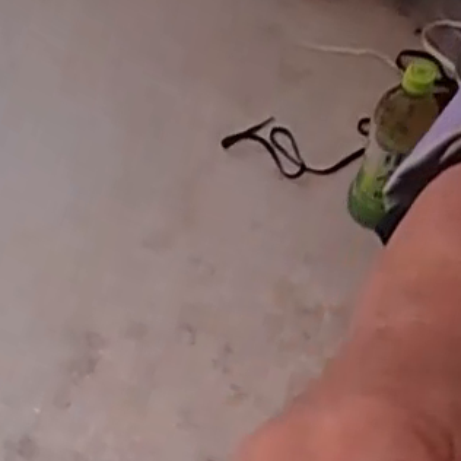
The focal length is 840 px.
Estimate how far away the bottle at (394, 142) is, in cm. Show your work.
Edges: (433, 60), (350, 214)
Physical size ~ 20.8 cm
Size in the image = sqrt((433 - 350)**2 + (214 - 60)**2) = 175 px
Distance from the camera = focal length * physical size / size in the image = 840 * 20.8 / 175 = 99.8 cm
